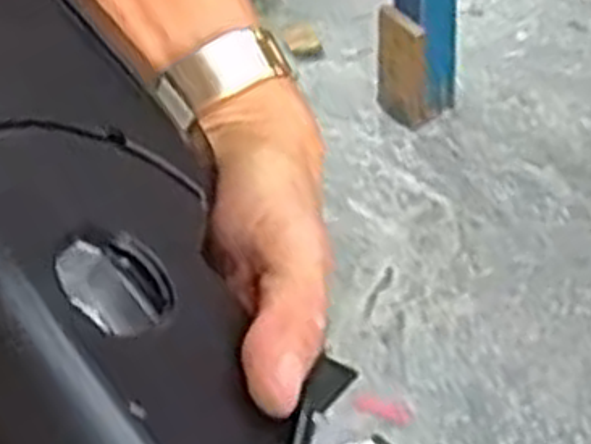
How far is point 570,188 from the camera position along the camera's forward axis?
4.429 feet

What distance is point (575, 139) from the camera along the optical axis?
1.422 m

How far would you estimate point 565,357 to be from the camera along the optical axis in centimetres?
116.3

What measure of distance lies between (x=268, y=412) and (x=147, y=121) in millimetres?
102

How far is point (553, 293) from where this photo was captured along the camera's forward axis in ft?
4.058

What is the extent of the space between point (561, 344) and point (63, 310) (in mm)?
979

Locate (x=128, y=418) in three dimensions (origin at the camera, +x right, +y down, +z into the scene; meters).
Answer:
(-0.039, 0.046, 0.261)

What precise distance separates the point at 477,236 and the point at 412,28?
0.923 feet

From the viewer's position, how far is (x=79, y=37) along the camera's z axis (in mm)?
341

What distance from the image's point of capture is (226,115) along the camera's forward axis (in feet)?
1.218

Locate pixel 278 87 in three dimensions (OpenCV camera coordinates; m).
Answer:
(-0.006, -0.046, 0.371)

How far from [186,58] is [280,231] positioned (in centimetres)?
9.3

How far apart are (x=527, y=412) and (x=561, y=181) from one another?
1.181 feet

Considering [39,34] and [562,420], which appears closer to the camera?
[39,34]

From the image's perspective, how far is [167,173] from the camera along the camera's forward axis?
32.6cm

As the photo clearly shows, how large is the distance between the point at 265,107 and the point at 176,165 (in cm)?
5.2

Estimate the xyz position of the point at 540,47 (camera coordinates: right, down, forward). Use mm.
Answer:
(363, -259, 1587)

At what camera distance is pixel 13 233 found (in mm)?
278

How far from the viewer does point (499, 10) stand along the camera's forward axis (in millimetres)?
1668
